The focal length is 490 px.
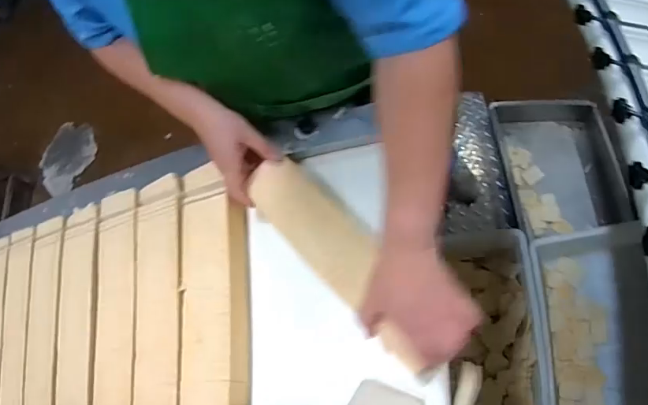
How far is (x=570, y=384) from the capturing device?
1.252m

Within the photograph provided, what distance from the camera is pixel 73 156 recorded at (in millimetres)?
2254

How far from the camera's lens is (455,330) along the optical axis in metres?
0.458

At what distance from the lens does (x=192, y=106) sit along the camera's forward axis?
2.037 feet

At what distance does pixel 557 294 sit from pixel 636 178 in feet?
3.155

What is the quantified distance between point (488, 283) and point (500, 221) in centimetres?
27.5

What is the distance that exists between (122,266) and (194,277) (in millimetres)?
140

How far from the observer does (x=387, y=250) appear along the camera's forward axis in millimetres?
493

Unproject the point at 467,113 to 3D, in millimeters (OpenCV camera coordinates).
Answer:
(503, -329, 1640)

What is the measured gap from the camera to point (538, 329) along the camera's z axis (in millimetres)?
1216

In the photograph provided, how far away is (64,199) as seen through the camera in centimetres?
88.9

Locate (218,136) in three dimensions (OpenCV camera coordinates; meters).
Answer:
(-0.135, -0.090, 0.627)

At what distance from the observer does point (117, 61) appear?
25.01 inches

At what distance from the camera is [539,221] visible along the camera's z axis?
4.858 ft

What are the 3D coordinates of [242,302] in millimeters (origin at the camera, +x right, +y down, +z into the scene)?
(-110, 135, 641)
